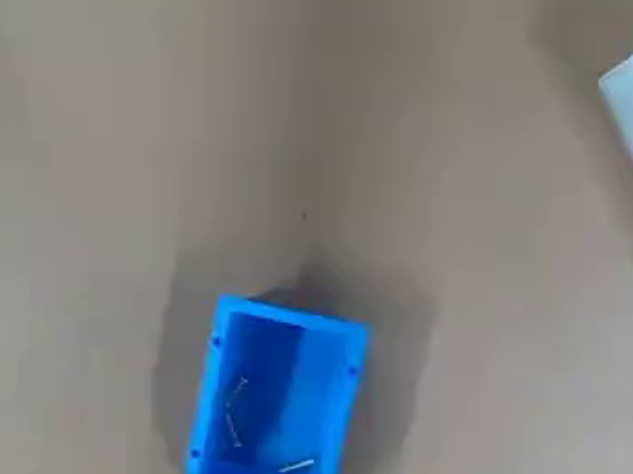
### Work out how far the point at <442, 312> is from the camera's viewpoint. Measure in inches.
23.2 in

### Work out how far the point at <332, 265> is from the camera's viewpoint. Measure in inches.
23.3 in

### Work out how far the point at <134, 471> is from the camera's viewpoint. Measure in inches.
23.8 in

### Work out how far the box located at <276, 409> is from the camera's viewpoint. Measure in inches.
23.5 in

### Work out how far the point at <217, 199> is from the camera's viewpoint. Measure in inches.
23.5 in

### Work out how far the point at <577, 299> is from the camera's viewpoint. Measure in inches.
23.0 in

